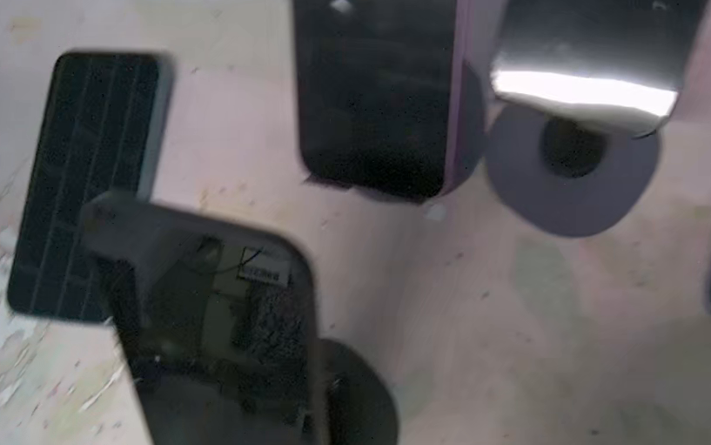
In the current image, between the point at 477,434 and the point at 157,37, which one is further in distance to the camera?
the point at 157,37

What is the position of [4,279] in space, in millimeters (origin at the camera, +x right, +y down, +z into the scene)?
(-197, 35, 374)

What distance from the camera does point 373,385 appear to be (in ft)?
0.943

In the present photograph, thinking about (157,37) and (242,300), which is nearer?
(242,300)

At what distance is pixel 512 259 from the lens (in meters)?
0.290

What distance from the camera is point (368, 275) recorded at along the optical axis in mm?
309

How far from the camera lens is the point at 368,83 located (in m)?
0.267

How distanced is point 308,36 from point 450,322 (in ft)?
0.437

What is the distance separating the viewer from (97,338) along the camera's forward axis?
0.343 meters

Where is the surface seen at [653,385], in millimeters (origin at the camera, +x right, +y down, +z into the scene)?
(138, 69, 249)

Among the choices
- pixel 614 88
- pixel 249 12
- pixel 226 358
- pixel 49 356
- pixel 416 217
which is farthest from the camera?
pixel 249 12

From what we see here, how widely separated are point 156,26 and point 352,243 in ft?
0.598

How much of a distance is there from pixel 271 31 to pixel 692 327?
27.6cm

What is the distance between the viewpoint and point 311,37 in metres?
0.269

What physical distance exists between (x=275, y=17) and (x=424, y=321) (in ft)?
0.629

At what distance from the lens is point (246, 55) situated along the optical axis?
0.377 meters

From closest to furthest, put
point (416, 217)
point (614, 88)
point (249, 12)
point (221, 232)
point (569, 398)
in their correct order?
1. point (221, 232)
2. point (614, 88)
3. point (569, 398)
4. point (416, 217)
5. point (249, 12)

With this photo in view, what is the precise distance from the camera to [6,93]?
419mm

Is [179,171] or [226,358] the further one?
[179,171]

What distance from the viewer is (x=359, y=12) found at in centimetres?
26.0

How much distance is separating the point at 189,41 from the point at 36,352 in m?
0.188

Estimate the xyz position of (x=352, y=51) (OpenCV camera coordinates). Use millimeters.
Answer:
(1, -63, 265)
